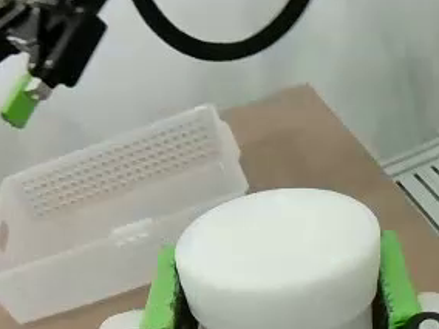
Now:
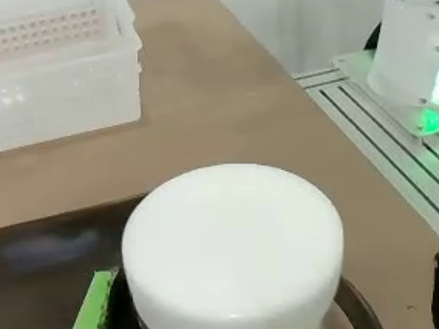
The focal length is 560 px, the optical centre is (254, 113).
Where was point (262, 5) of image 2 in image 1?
[371, 68]
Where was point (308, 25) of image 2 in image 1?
[419, 79]
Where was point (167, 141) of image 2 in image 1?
hidden
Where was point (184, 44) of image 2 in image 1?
[291, 159]
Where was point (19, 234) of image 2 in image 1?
out of view
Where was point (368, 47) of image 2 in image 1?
out of view
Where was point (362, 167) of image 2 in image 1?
out of view
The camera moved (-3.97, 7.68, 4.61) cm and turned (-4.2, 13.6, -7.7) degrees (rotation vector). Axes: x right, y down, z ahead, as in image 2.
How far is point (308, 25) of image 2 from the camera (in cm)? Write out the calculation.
In image 1: (419, 79)
Lens distortion: too large to triangulate
Depth by eye ~ 161.6 cm
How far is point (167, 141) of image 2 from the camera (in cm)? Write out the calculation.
In image 1: hidden, so can't triangulate
Depth by eye ~ 46.1 cm
